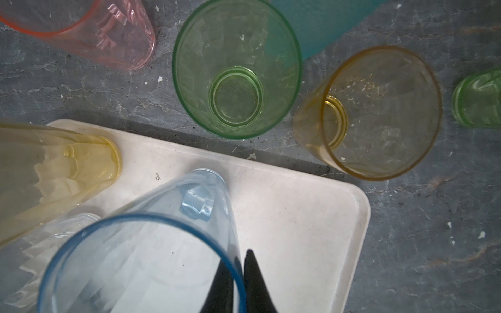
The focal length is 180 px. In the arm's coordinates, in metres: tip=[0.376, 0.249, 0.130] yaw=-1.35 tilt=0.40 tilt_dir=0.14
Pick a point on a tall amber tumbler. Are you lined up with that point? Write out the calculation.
Tall amber tumbler: at (58, 165)
Going straight down, the gripper lands at: (242, 257)
Error right in the picture ≈ -0.128 m
Error up in the picture ≈ 0.042 m
Picture right, in the arm's axes = (cos(yaw), sin(yaw)) = (cos(-1.35), sin(-1.35)) = (0.219, -0.976)
Picture up, in the arm's axes = (-sin(yaw), cos(yaw)) = (0.976, 0.219)
Move = error right × picture right + error up × picture up = -0.128 × (0.219, -0.976) + 0.042 × (0.976, 0.219) = (0.013, 0.134) m
New position = tip + move = (0.376, 0.249) + (0.013, 0.134) = (0.389, 0.383) m
Distance to move = √(0.013² + 0.134²) = 0.135 m
Lined up (within 0.02 m)? 0.135 ≥ 0.02, so no
